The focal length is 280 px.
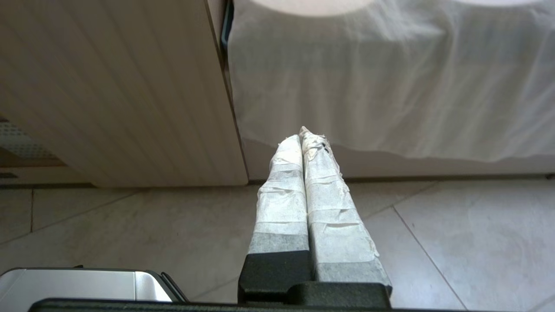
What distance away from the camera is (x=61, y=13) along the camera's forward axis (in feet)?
1.088

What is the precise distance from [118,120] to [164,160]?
0.150 metres

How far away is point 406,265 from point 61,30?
0.789 meters

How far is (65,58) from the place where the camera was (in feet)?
1.267

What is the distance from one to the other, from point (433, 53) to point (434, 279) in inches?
20.49

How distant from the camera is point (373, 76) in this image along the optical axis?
0.445m

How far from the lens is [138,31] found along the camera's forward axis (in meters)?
0.355

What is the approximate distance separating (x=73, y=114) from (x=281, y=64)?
0.377m

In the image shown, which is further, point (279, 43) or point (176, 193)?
point (176, 193)

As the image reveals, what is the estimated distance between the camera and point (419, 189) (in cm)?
78.0

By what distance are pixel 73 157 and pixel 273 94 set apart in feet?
1.594

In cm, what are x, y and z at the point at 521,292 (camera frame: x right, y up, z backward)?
(55.6, -31.4, -64.1)

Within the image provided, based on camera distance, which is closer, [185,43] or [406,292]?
[185,43]

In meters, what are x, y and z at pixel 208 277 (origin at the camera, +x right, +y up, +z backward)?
(-0.171, -0.290, -0.668)

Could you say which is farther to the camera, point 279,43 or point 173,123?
point 173,123

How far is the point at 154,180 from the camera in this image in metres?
0.715

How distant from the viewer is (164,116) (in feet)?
1.639

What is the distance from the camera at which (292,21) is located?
1.259 feet

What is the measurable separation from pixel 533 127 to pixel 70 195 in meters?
1.144

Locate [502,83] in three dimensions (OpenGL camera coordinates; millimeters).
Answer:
(372, 122, -467)

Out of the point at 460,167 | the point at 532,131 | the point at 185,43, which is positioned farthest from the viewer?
the point at 460,167

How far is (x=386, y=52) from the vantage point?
1.362 feet

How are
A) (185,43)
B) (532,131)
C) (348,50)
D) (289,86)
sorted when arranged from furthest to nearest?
(532,131) → (289,86) → (348,50) → (185,43)
